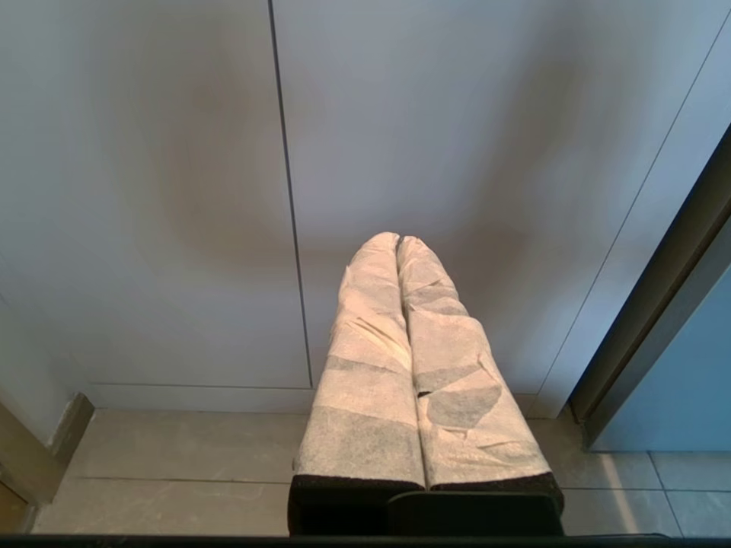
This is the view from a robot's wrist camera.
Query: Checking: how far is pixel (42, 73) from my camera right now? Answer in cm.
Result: Approx. 52.9cm.
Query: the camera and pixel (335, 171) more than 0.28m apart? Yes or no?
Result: Yes.
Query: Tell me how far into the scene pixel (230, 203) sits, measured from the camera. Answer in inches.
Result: Approx. 26.2in.
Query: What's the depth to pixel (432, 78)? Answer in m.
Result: Approx. 0.548m.
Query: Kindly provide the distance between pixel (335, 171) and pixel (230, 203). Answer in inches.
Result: Approx. 5.9in.
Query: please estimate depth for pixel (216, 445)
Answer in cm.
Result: Approx. 102.2cm.
